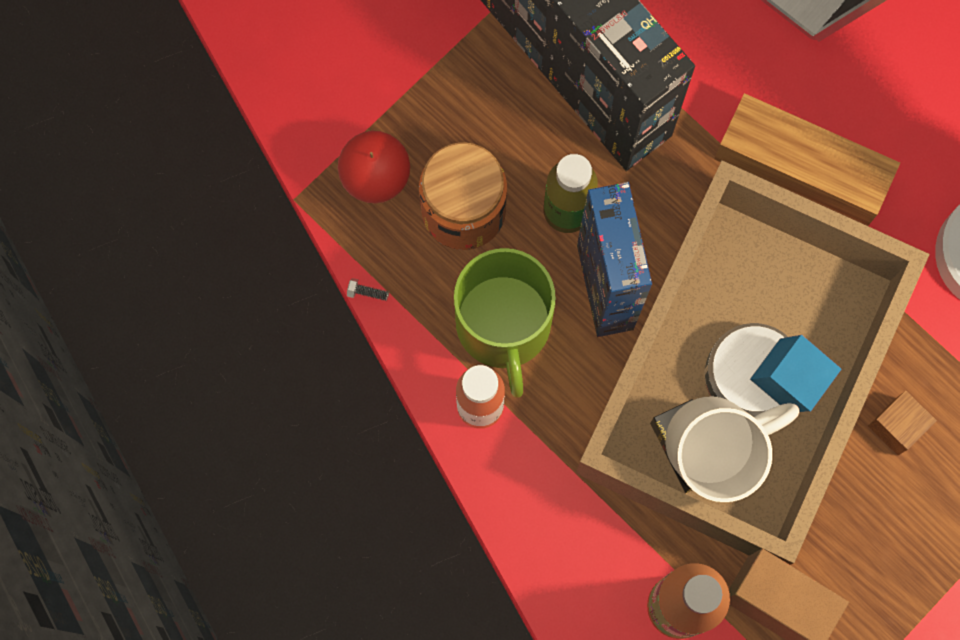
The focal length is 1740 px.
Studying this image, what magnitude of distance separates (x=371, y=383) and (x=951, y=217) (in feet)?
2.943

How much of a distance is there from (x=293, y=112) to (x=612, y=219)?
1.217ft

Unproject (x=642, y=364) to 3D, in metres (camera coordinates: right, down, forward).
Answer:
(0.141, 0.039, 1.516)

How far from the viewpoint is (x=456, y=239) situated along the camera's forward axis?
1.576 m

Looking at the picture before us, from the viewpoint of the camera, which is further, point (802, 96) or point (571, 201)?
point (802, 96)

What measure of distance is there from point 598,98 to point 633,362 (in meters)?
0.238

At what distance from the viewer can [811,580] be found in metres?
1.467

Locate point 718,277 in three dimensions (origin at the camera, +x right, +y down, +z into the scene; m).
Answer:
(0.220, -0.039, 1.607)

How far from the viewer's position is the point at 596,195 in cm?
144.2

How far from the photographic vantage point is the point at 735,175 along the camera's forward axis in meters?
1.553

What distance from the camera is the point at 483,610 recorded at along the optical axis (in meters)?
2.196

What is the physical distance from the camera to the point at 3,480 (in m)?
1.393

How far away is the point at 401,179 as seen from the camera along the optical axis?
1.585 meters

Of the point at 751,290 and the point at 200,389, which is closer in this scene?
the point at 751,290

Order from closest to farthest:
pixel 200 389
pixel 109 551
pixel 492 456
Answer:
pixel 492 456 → pixel 109 551 → pixel 200 389

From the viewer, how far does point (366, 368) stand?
2.264 meters

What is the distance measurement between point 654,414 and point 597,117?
0.904 feet
